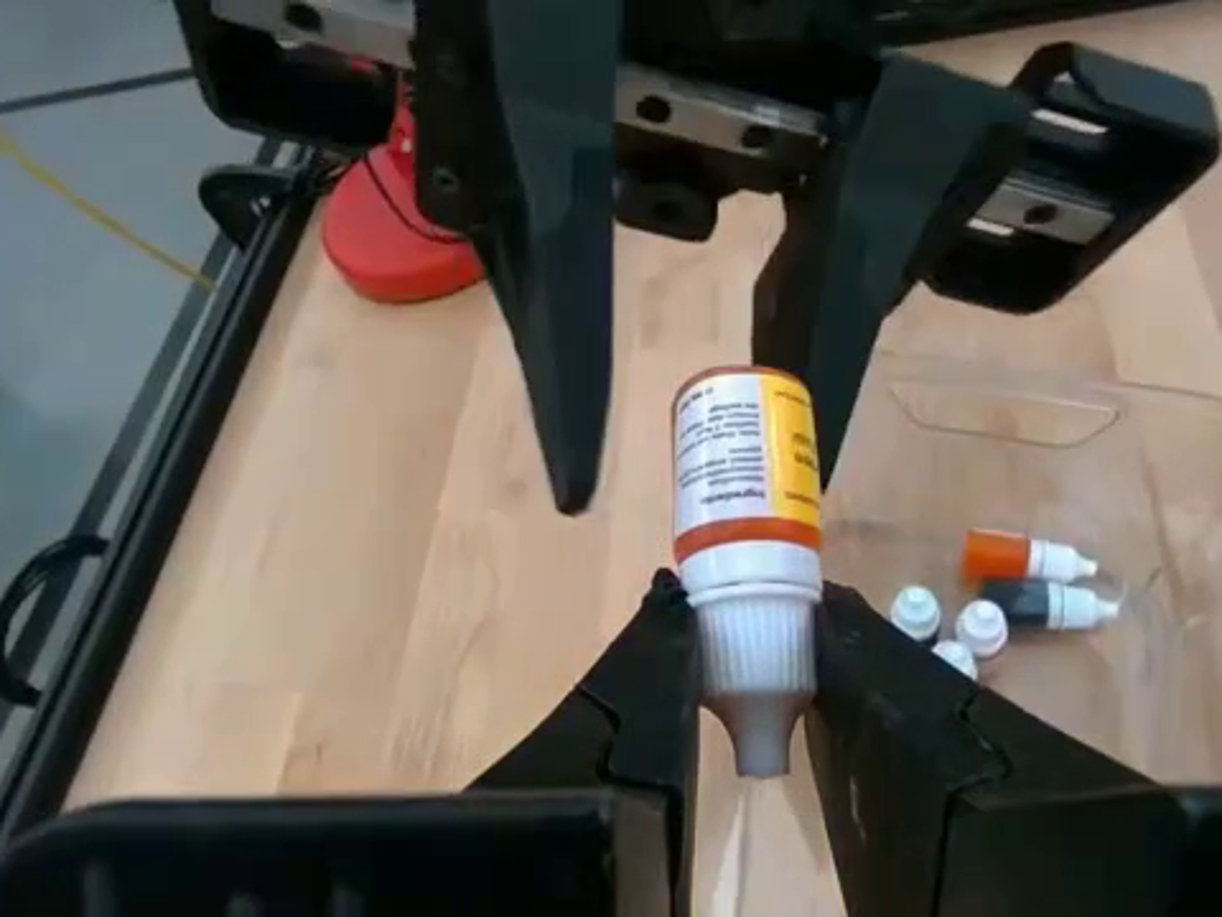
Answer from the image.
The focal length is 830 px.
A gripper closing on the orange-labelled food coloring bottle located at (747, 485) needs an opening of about 1.7 centimetres.
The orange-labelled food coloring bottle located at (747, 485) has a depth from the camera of 10.0 centimetres.
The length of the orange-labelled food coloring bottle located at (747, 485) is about 4.9 centimetres.
